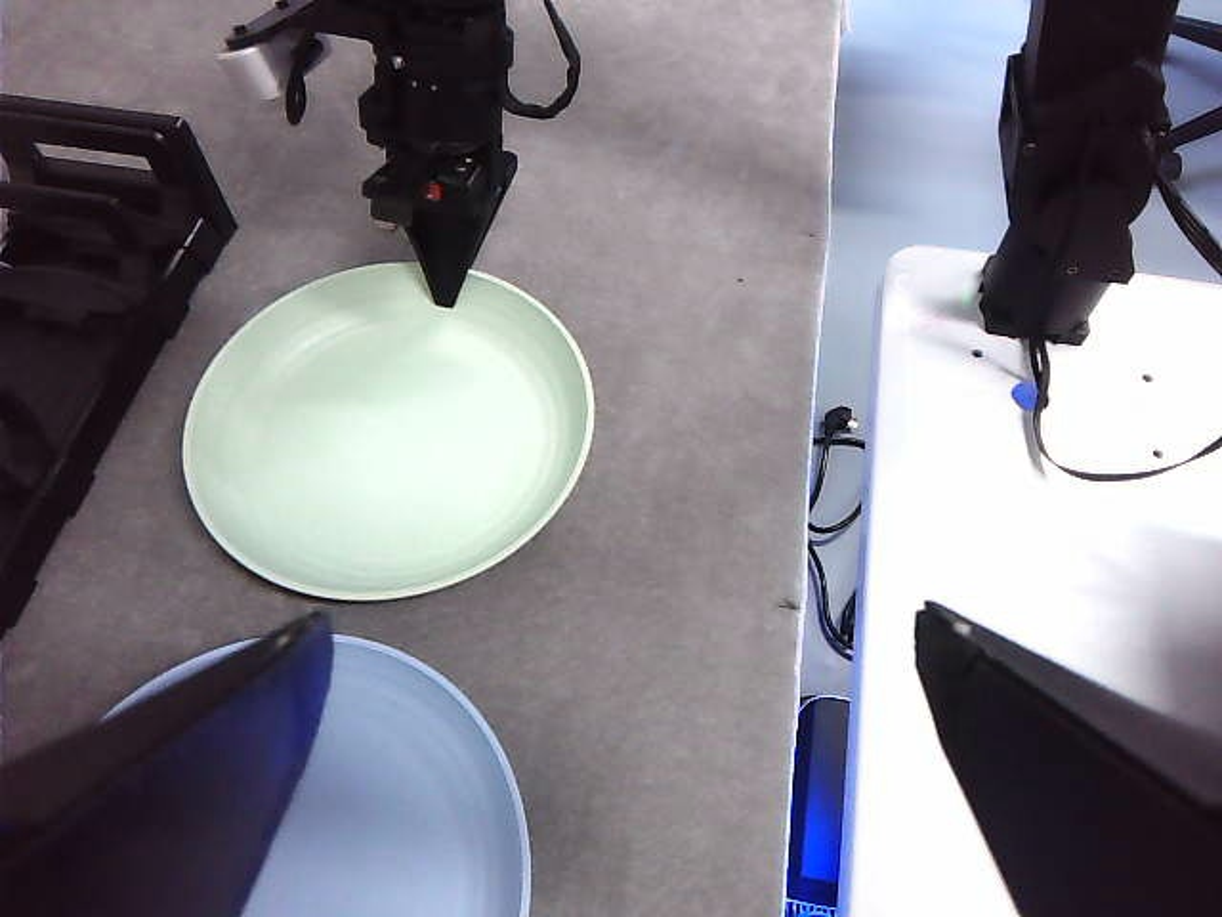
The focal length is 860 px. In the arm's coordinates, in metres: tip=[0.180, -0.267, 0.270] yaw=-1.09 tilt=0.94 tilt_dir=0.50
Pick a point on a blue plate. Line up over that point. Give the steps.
Blue plate: at (411, 805)
Spot straight below the gripper: (646, 881)
Offset right in the picture ≈ -0.095 m
Offset up in the picture ≈ 0.027 m
Picture right, in the arm's axes = (cos(yaw), sin(yaw)) = (cos(-1.09), sin(-1.09)) = (0.462, -0.887)
Picture up, in the arm's axes = (-sin(yaw), cos(yaw)) = (0.887, 0.462)
Move = offset right · picture right + offset up · picture up = -0.095 · (0.462, -0.887) + 0.027 · (0.887, 0.462) = (-0.020, 0.097) m
Target = tip + move = (0.180, -0.267) + (-0.020, 0.097) = (0.160, -0.170) m
Distance to move = √((-0.020)² + 0.097²) = 0.099 m
Lined up before the move (within 0.02 m)? 0.099 ≥ 0.02, so no
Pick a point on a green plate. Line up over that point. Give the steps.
Green plate: at (384, 440)
Spot straight below the gripper: (646, 881)
Offset right in the picture ≈ -0.131 m
Offset up in the picture ≈ 0.206 m
Picture right, in the arm's axes = (cos(yaw), sin(yaw)) = (cos(-1.09), sin(-1.09)) = (0.462, -0.887)
Picture up, in the arm's axes = (-sin(yaw), cos(yaw)) = (0.887, 0.462)
Move = offset right · picture right + offset up · picture up = -0.131 · (0.462, -0.887) + 0.206 · (0.887, 0.462) = (0.122, 0.211) m
Target = tip + move = (0.180, -0.267) + (0.122, 0.211) = (0.302, -0.056) m
Distance to move = √(0.122² + 0.211²) = 0.244 m
Lined up before the move (within 0.02 m)? 0.244 ≥ 0.02, so no
